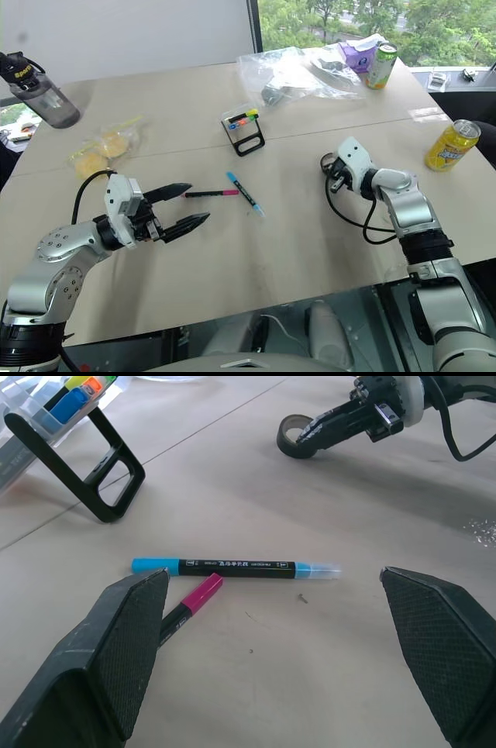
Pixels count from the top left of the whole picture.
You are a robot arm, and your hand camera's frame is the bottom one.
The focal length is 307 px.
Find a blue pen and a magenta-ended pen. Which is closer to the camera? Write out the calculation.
Blue pen: at (236, 567), depth: about 21.2 cm
Magenta-ended pen: at (193, 602), depth: about 18.9 cm
Compare the depths: 18.9 < 21.2
Answer: magenta-ended pen
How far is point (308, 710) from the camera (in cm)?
15.0
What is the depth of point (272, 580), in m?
0.212
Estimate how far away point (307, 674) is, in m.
0.164
